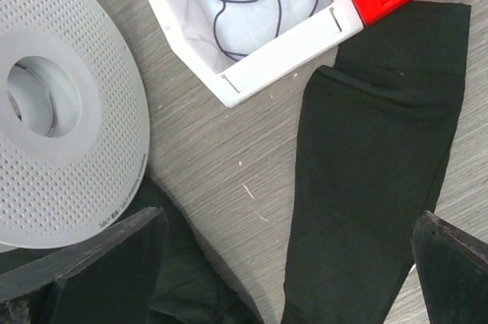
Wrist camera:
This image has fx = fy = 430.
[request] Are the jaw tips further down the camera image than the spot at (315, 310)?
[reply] no
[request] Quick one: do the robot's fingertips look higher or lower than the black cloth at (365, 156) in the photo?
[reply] lower
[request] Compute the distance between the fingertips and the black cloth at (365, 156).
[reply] around 7.6 in
